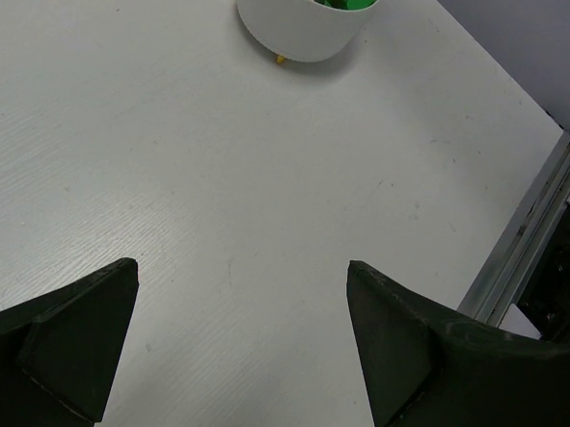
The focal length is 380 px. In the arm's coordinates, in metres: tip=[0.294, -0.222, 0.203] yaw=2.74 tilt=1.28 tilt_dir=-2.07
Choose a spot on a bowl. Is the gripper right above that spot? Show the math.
Bowl: pixel (300, 34)
Going straight down, the gripper lands at: (177, 324)
Error right in the picture ≈ 0.097 m
Error up in the picture ≈ 0.299 m
Picture right, in the arm's axes = (cos(yaw), sin(yaw)) = (cos(2.74), sin(2.74)) = (-0.920, 0.391)
Picture up, in the arm's axes = (-sin(yaw), cos(yaw)) = (-0.391, -0.920)
Move = error right × picture right + error up × picture up = 0.097 × (-0.920, 0.391) + 0.299 × (-0.391, -0.920) = (-0.206, -0.237) m
Target = tip + move = (0.294, -0.222) + (-0.206, -0.237) = (0.088, -0.459) m
Distance to move = √((-0.206)² + (-0.237)²) = 0.314 m
Lined up (within 0.02 m)? 0.314 ≥ 0.02, so no
